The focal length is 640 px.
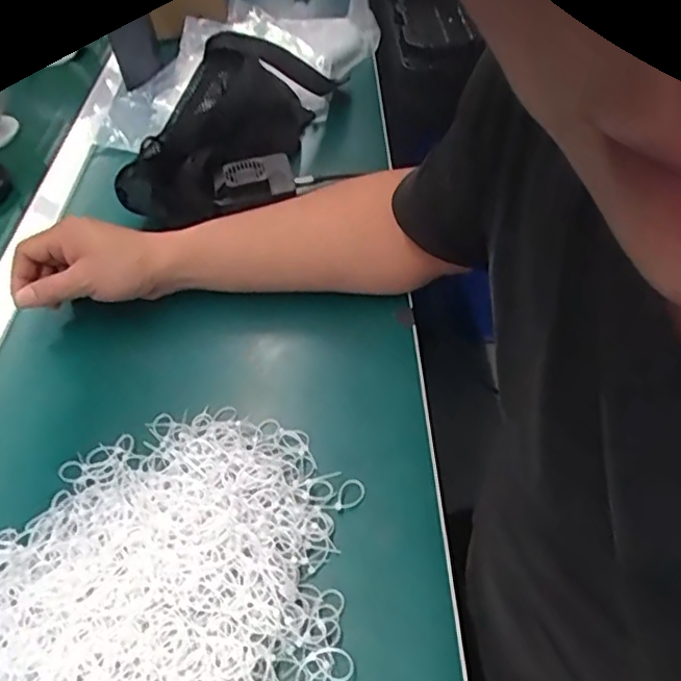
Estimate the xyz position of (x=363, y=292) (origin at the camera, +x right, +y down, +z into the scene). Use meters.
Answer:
(0.020, -0.041, 0.536)

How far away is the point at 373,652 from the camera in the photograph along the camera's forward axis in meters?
0.34

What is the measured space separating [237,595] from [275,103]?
21.52 inches

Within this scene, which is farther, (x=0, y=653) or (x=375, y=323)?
(x=375, y=323)

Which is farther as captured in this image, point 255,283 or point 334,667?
point 255,283

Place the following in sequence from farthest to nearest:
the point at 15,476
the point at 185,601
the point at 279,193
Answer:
the point at 279,193
the point at 15,476
the point at 185,601

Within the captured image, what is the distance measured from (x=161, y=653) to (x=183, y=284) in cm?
28.3

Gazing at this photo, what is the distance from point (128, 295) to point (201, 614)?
26.0 centimetres

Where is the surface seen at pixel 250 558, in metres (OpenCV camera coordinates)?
(-0.052, 0.125, 0.365)

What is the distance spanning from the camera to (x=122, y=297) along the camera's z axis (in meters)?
0.50

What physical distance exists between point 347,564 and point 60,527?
17.6 centimetres

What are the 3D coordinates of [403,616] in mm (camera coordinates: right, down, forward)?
(35, 154, 355)

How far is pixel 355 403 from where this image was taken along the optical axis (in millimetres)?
475

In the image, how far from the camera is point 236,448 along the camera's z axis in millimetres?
424

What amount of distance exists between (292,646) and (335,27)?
2.760ft

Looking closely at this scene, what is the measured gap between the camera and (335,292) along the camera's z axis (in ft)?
1.76

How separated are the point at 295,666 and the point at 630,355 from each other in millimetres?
239

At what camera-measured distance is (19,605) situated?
34.4cm

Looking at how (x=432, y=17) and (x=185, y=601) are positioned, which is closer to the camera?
(x=185, y=601)

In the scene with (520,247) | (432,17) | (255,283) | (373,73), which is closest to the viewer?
(520,247)

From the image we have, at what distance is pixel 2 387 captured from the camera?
48.3cm

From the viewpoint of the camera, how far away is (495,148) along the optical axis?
0.32m

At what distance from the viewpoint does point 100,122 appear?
2.523 feet
